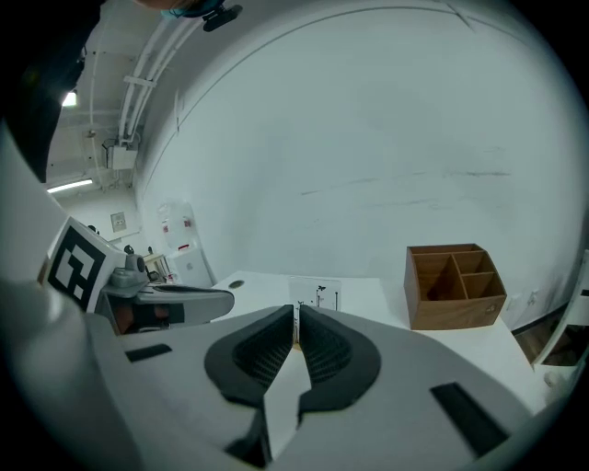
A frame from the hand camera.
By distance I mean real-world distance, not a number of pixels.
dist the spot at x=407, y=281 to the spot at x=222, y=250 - 113.3 centimeters
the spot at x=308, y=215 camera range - 64.3 centimeters
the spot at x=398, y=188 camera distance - 45.2 centimeters
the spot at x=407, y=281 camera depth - 28.7 centimeters
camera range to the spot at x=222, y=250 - 102.2 centimeters
